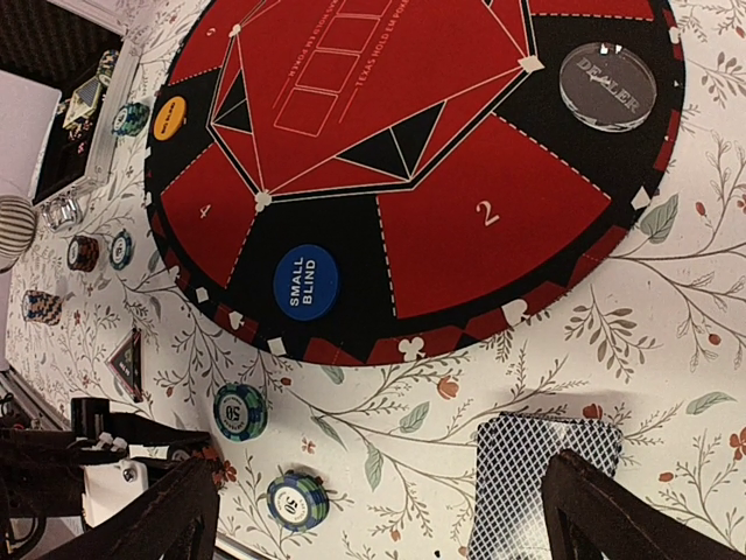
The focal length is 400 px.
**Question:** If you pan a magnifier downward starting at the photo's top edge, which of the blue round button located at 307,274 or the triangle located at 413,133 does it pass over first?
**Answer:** the triangle

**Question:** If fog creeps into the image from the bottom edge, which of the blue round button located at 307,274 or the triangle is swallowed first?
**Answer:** the blue round button

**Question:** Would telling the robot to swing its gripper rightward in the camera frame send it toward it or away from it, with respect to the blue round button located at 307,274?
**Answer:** away from it

